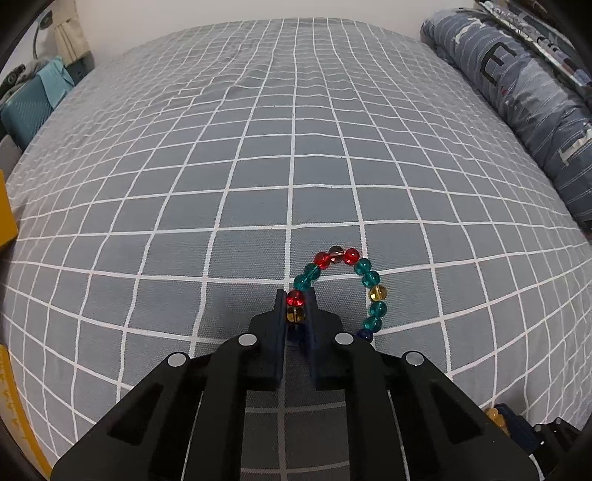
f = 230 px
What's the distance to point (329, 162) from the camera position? That's 18.8 centimeters.
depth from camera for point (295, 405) The camera is 9.2 centimeters from point (295, 405).
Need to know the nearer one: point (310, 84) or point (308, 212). It looks like point (308, 212) is nearer.
